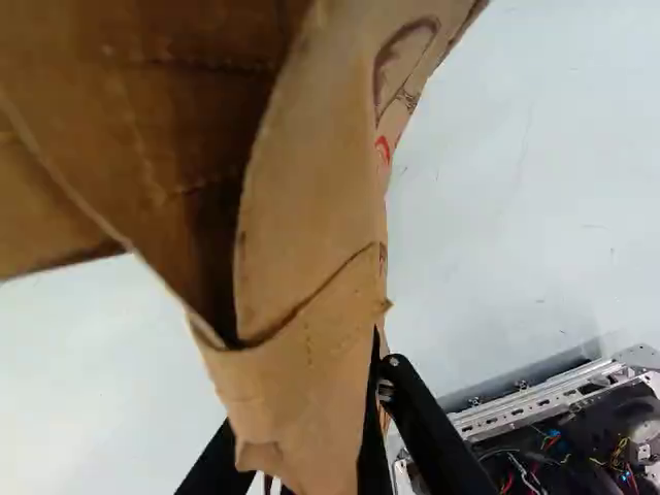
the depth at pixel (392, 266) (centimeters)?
46.2 centimeters

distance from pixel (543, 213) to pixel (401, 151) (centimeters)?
27.4 centimeters

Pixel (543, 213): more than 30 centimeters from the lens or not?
Yes

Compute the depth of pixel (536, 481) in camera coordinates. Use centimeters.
42.6 centimeters

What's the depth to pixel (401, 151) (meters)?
0.396 meters

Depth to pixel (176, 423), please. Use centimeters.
61.5 centimeters

